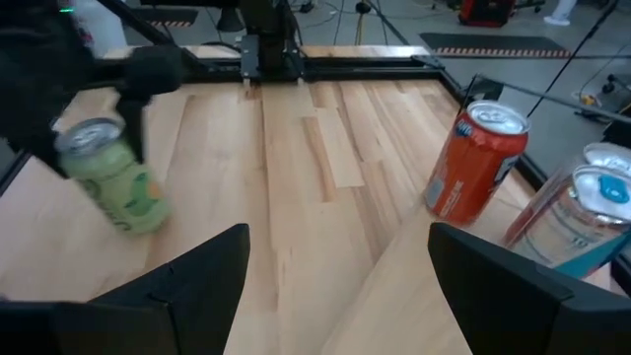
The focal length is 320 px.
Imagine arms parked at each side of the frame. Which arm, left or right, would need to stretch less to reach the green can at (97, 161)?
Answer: Left
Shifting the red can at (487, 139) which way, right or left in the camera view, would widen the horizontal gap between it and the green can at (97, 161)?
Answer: Right
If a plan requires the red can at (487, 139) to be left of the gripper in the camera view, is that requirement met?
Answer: No
